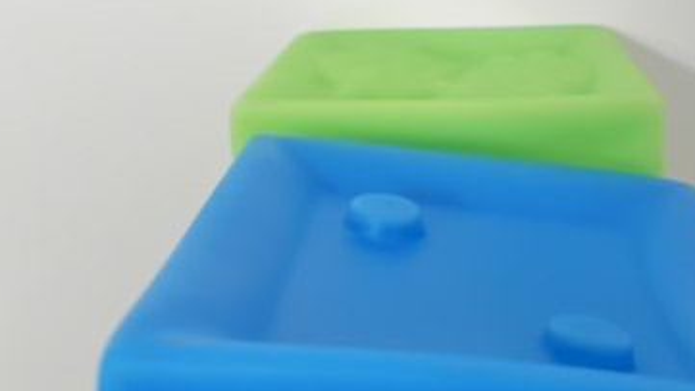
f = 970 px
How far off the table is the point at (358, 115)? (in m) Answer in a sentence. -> Its height is 0.050 m.
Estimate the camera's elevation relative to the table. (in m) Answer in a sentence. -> It's 0.166 m up.
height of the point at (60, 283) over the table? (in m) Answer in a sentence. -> It's 0.000 m up.
